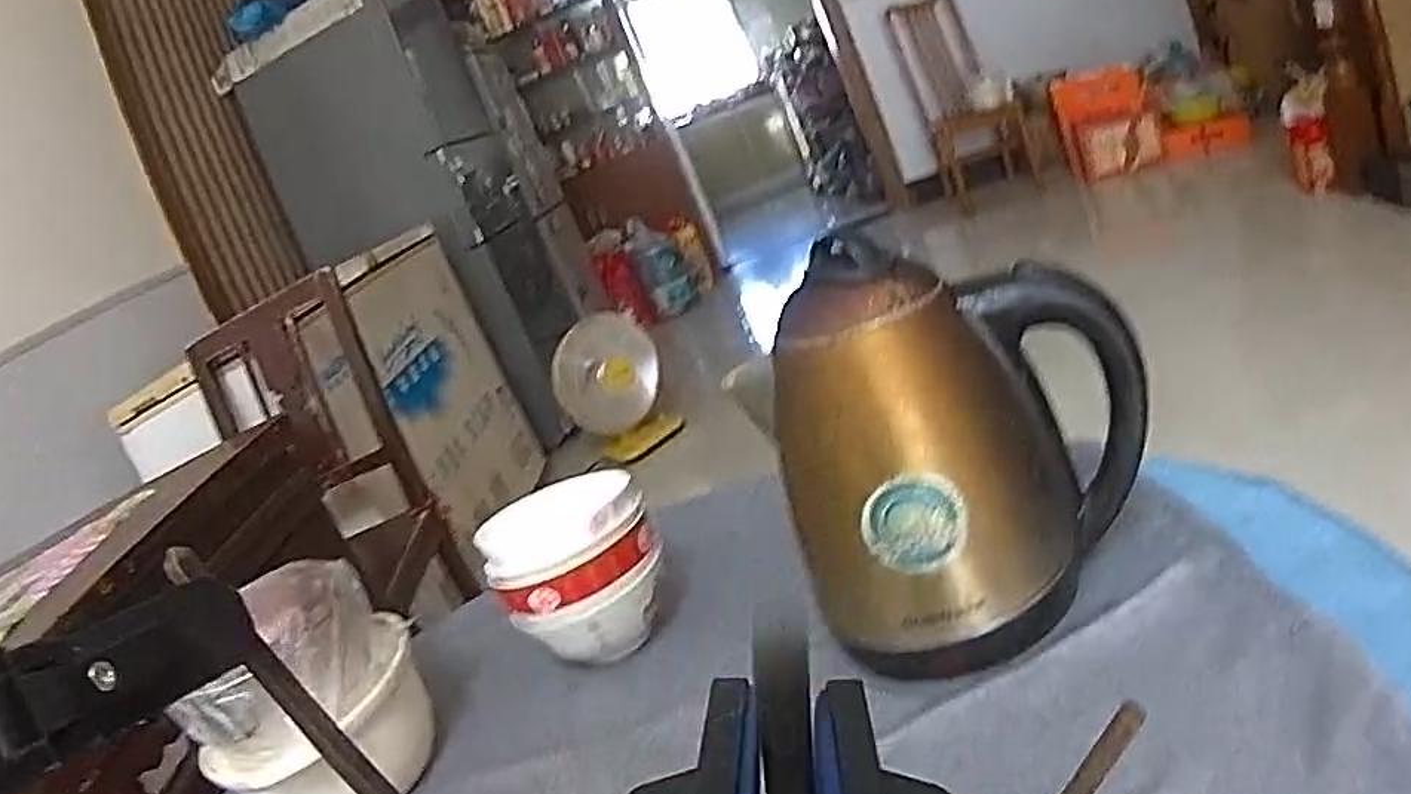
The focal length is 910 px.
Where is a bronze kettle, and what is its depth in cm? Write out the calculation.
Position in the image: (942, 517)
Opposite edges: (916, 675), (977, 279)
Apparent size = √((977 − 916)² + (675 − 279)²) = 401 px
Physical size ≈ 21.3 cm
Distance = focal length × physical size ÷ apparent size = 910 × 21.3 ÷ 401 = 48.3 cm
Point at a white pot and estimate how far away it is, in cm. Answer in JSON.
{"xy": [389, 717], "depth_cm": 54.4}
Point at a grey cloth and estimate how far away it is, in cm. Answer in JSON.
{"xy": [1279, 791], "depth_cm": 32.9}
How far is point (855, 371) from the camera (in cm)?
44.3
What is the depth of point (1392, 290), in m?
1.919
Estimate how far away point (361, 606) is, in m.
0.578
